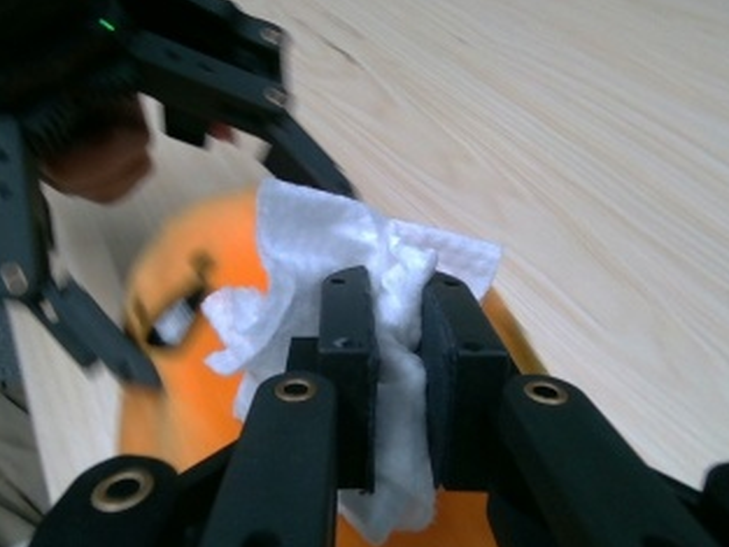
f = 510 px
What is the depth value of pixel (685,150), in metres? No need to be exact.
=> Depth: 0.29 m.
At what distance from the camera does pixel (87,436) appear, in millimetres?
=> Roughly 202 mm from the viewpoint.
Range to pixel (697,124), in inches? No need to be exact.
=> I'd say 12 in.
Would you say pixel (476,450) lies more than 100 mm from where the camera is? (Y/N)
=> N
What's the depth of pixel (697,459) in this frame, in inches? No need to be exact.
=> It's about 7 in away.
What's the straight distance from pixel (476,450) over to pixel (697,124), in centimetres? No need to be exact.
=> 32 cm
